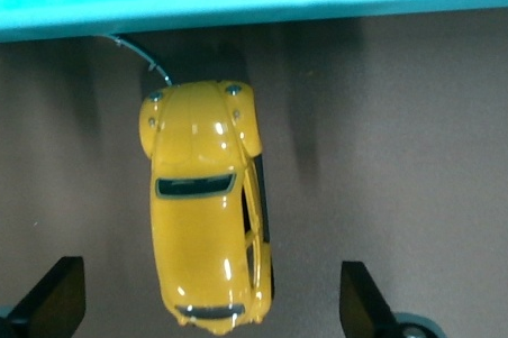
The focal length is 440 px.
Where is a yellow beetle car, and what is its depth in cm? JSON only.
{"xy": [200, 140], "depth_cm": 16.4}
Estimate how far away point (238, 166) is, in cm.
16.4
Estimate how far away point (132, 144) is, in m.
0.200
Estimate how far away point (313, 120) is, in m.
0.191
